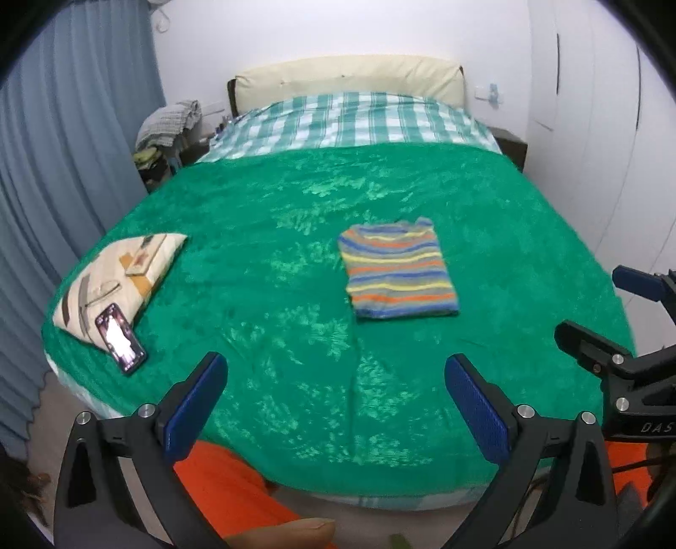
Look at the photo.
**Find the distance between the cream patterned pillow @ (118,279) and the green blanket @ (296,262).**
0.484 m.

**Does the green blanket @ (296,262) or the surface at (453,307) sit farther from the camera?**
The green blanket @ (296,262).

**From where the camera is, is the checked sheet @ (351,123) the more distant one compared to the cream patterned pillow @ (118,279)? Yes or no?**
Yes.

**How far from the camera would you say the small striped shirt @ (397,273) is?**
0.506 m.

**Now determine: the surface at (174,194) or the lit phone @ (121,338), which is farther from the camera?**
The surface at (174,194).

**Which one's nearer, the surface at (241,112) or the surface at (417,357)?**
The surface at (417,357).

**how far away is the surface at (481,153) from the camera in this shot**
0.980 m.

